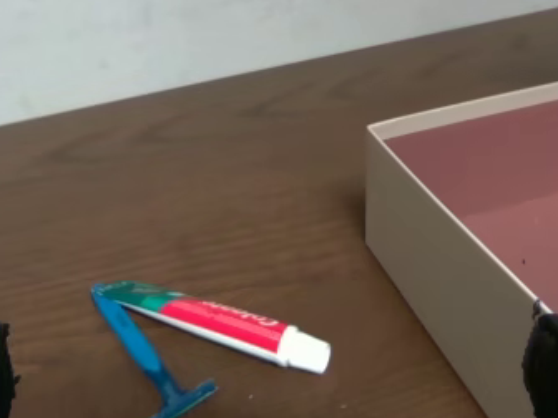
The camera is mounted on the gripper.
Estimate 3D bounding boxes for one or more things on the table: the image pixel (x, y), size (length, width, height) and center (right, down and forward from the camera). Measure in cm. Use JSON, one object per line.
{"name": "red toothpaste tube", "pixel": [278, 342], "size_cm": [14.2, 1.8, 1.9], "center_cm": [-4.2, 6.7, 31.3]}

